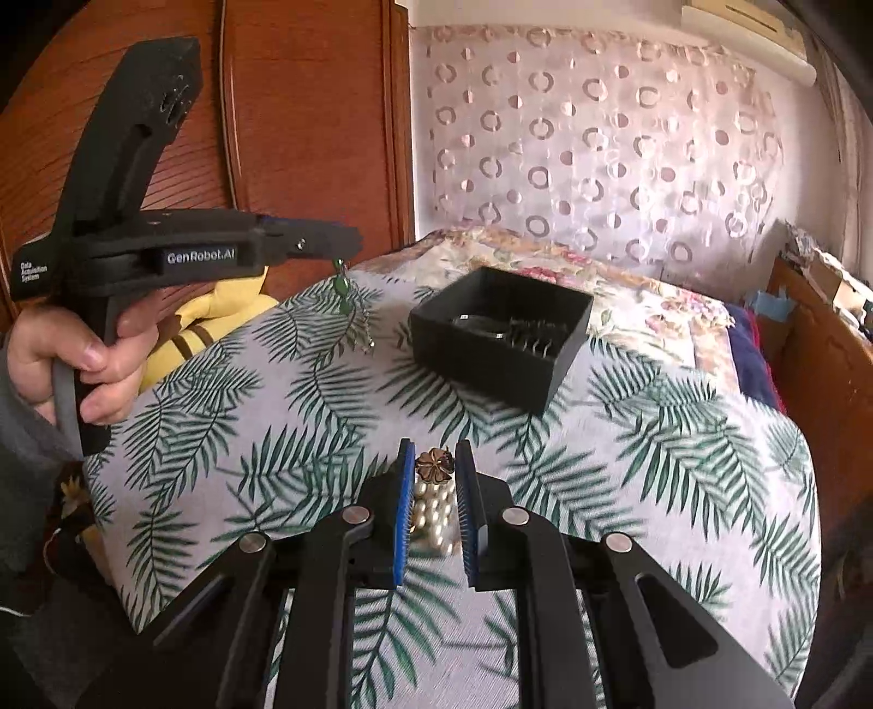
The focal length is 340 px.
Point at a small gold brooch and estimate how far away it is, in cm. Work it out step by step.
Location: (435, 466)
Opposite edges: (432, 483), (437, 448)
Size in pixels = sqrt((437 - 432)^2 + (483 - 448)^2) = 35 px
Physical size ≈ 1.3 cm
Depth = focal length * physical size / size in pixels = 340 * 1.3 / 35 = 12.6 cm
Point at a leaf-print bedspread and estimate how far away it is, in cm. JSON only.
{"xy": [268, 432], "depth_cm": 25.1}
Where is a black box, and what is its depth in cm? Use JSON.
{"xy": [525, 380], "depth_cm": 24.1}
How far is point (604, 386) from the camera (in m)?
0.28
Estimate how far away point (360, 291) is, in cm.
44.6
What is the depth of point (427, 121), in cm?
185.0
